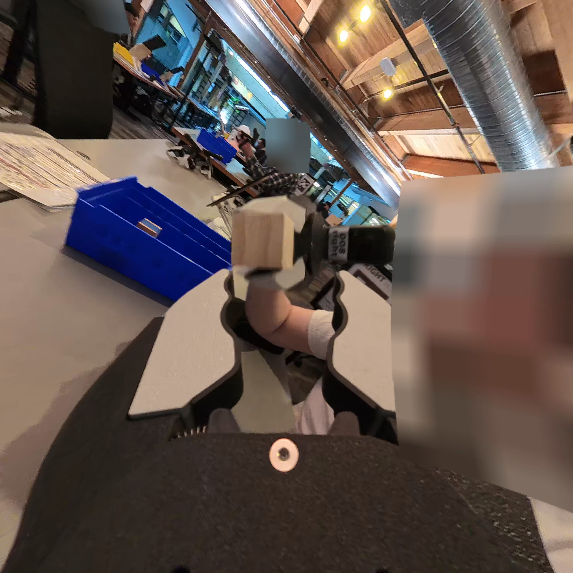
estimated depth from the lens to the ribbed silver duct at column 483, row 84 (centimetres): 204.2
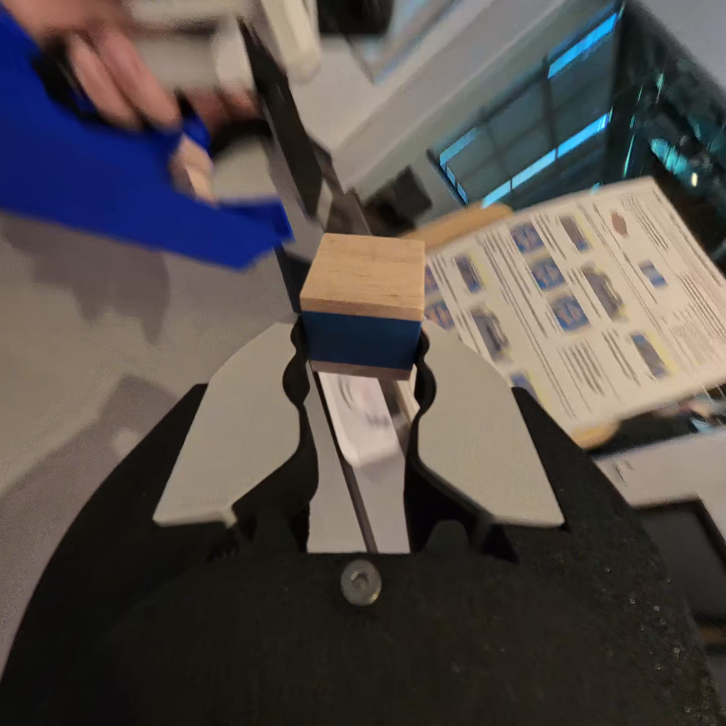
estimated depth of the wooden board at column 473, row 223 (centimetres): 46.1
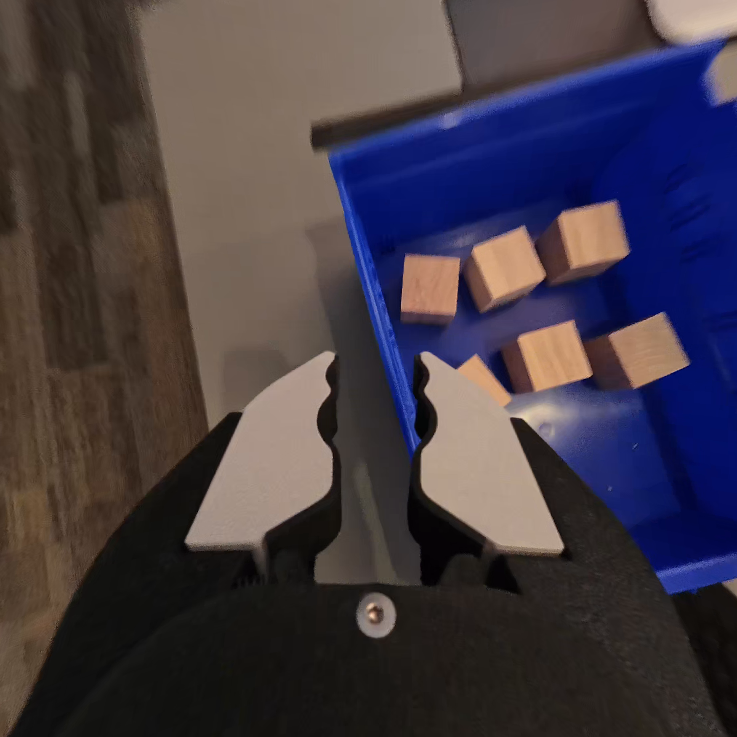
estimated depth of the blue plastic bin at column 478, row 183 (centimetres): 23.3
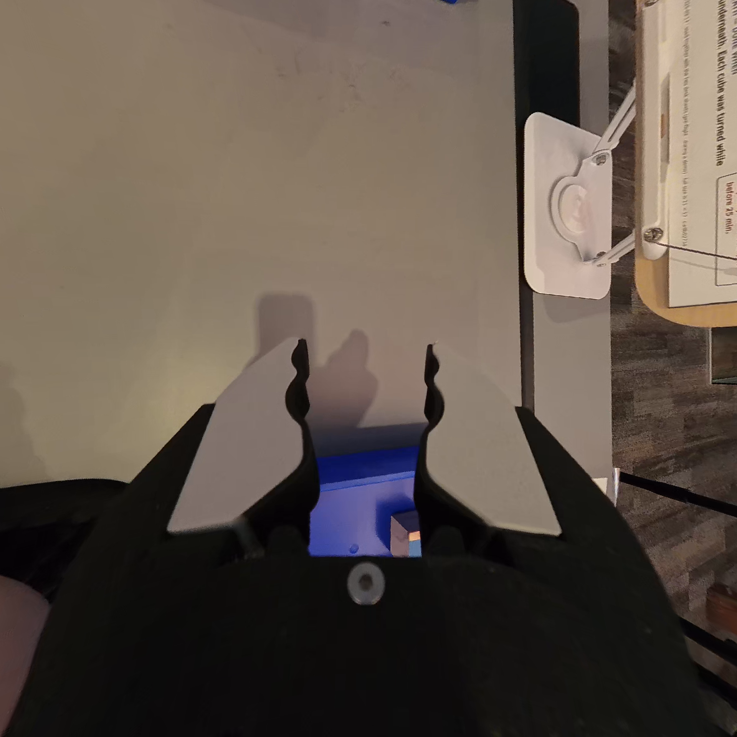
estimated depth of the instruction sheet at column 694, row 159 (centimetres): 24.6
